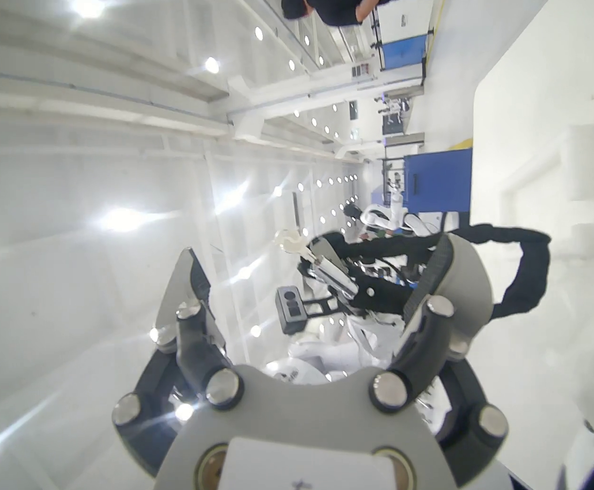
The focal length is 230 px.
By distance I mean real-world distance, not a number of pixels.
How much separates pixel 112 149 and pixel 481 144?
515.0 cm

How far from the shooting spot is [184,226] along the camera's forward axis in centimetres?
499.3

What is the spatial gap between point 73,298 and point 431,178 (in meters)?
5.14

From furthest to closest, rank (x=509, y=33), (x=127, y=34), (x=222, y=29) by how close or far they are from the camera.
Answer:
1. (x=222, y=29)
2. (x=127, y=34)
3. (x=509, y=33)

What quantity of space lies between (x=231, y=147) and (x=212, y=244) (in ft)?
8.65

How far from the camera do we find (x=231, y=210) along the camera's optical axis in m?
6.02

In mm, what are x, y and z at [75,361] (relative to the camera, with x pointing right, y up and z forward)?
(-3596, -1913, 3507)

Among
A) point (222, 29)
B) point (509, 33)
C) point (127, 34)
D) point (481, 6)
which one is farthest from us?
point (222, 29)

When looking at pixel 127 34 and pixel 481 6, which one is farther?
pixel 127 34

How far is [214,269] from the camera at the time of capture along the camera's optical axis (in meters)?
5.61

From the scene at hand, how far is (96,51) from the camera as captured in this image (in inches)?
121.48

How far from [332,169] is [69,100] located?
7.45m

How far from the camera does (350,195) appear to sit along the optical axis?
848.8 centimetres

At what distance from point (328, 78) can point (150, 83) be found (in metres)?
3.96

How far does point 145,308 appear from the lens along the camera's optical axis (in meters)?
4.38

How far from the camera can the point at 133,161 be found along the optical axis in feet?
13.44

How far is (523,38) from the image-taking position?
35.4cm

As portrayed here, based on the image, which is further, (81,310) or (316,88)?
(316,88)

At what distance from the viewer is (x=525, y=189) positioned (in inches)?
15.77

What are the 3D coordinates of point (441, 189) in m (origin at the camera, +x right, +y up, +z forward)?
(0.957, 0.367, 1.422)

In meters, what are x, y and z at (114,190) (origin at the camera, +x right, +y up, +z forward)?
(-3.249, 0.983, 3.890)

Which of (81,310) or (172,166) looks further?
(172,166)

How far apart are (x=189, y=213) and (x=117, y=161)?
1652 millimetres
